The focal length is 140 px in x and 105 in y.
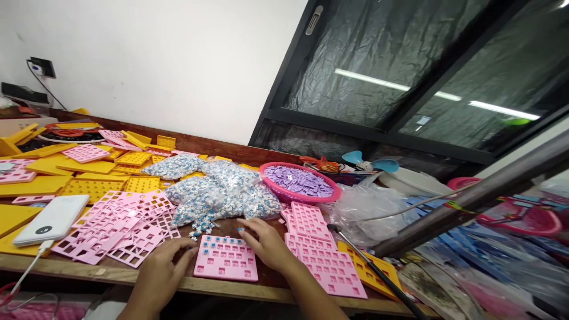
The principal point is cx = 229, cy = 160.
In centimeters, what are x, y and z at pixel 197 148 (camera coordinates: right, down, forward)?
(-19.8, -10.0, 86.5)

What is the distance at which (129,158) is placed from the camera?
63.8 cm

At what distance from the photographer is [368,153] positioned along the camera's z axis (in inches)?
37.41

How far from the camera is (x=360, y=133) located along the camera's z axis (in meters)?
0.855

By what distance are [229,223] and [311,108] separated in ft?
2.986

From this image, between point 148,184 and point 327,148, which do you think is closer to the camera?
point 148,184

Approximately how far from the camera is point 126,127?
78.9 centimetres

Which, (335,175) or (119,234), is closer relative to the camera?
(119,234)

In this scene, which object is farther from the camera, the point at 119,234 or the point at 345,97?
the point at 345,97

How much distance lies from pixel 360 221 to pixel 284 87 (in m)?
0.798

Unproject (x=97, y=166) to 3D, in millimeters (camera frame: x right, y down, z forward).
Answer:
(-509, 32, 542)

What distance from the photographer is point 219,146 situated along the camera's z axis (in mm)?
834

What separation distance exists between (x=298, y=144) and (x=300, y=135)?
0.244 ft

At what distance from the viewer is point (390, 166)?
2.393 ft

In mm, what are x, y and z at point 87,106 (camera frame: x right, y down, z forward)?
(-742, -374, 733)

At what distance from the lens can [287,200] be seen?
558 mm

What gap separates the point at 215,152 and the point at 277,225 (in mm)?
577

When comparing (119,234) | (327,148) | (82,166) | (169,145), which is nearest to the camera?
(119,234)

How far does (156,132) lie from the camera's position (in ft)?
2.735

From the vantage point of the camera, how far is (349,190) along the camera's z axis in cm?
49.6

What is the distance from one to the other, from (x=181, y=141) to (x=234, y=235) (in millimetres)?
688

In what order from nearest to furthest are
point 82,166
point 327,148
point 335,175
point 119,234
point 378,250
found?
point 119,234, point 378,250, point 82,166, point 335,175, point 327,148

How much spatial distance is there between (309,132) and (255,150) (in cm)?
40.4
